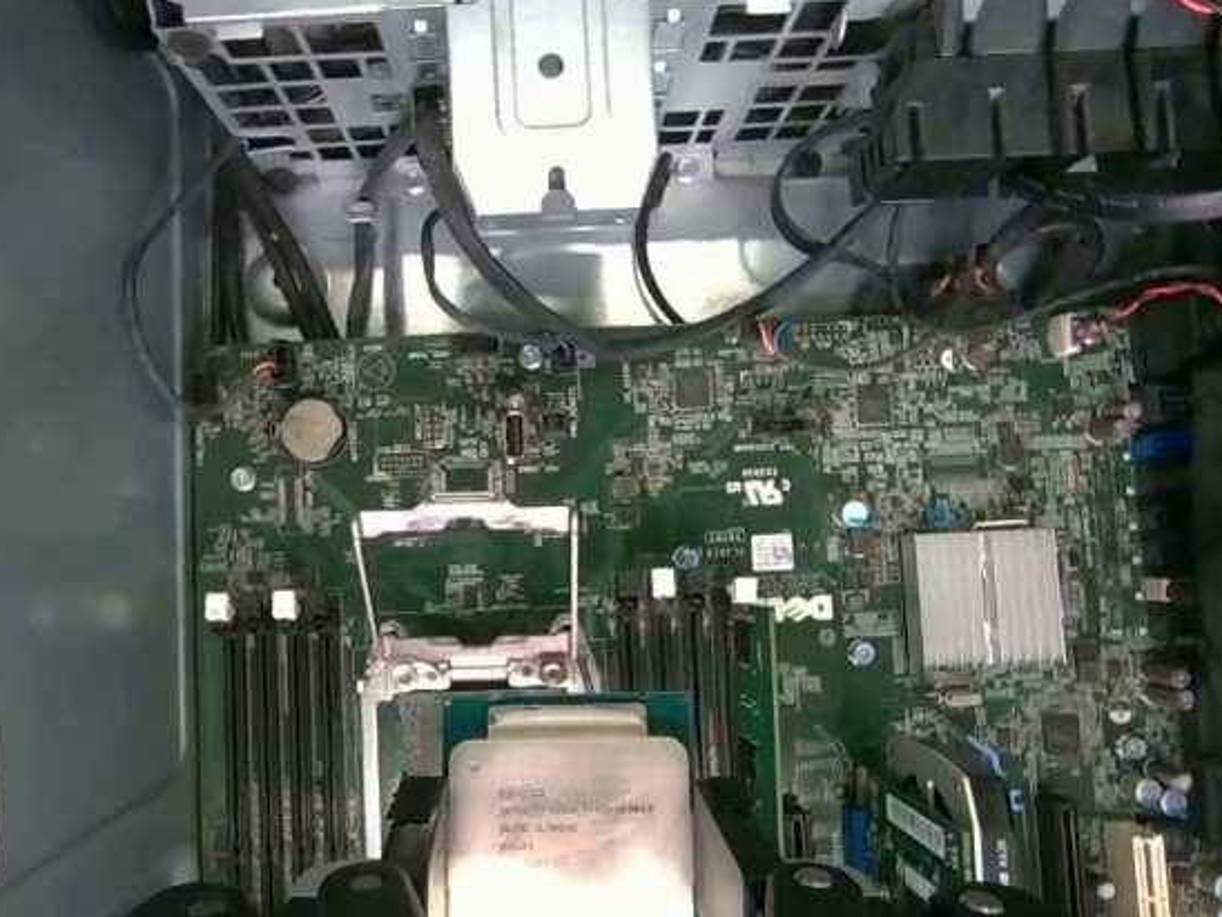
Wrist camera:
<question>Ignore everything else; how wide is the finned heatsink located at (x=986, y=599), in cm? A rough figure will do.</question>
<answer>5 cm.</answer>
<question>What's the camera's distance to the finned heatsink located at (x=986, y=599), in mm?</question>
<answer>268 mm.</answer>
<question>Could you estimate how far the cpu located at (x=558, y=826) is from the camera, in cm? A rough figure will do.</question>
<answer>16 cm.</answer>
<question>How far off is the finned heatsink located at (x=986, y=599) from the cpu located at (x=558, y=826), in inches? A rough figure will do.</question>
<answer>7 in.</answer>
